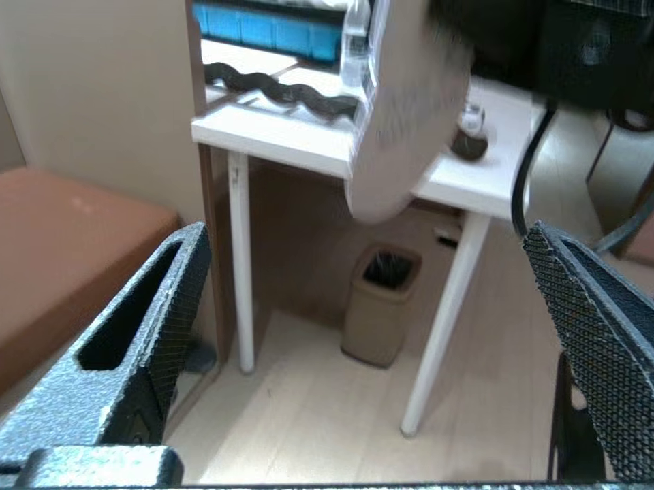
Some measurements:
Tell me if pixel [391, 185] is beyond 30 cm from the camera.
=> nope
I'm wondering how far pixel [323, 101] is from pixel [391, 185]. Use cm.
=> roughly 68.9 cm
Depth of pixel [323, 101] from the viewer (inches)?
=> roughly 31.4 in
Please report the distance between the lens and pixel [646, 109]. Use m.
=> roughly 0.174 m
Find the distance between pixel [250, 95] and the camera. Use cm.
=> roughly 91.0 cm
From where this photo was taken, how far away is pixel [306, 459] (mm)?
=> roughly 1022 mm
